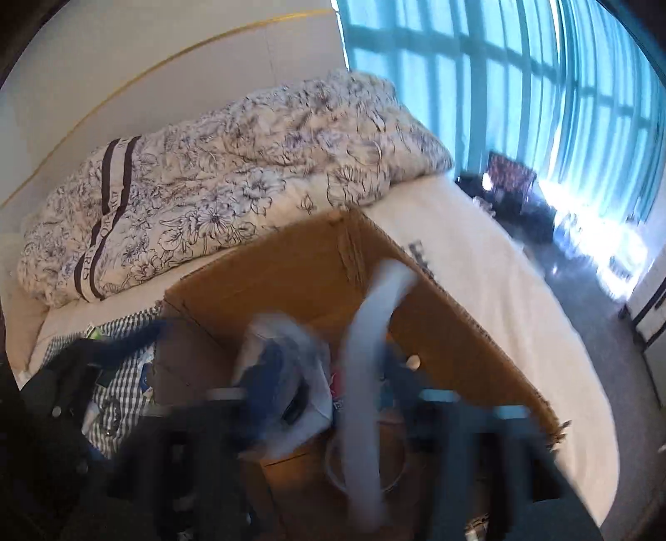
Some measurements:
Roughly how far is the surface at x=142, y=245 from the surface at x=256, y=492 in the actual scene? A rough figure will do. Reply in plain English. About 56 cm.
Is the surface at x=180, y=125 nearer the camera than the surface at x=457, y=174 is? yes
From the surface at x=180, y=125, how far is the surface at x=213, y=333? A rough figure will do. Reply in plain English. I'd say 87 cm.
